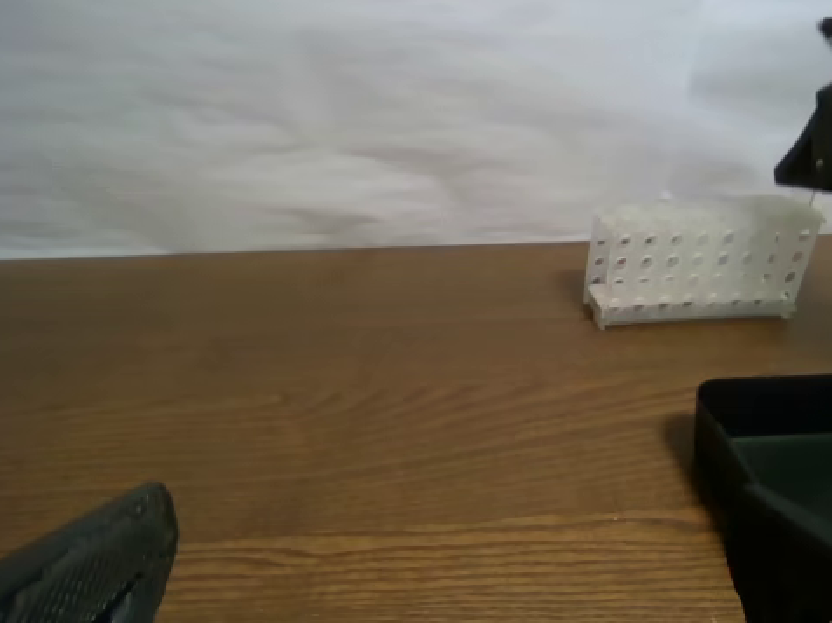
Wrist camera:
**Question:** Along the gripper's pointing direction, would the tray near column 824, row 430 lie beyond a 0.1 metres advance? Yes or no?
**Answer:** yes

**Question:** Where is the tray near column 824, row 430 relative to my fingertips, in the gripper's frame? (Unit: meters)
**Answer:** right by 0.236 metres, then down by 0.154 metres, then forward by 0.225 metres

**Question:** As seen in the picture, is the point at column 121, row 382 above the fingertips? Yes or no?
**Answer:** yes

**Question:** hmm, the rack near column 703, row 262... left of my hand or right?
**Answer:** right

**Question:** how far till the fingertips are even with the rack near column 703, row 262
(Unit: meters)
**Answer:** 0.368 metres

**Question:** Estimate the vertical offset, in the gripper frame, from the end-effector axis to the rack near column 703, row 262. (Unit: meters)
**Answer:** down by 0.096 metres

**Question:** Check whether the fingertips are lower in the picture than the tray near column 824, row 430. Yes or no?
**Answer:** yes

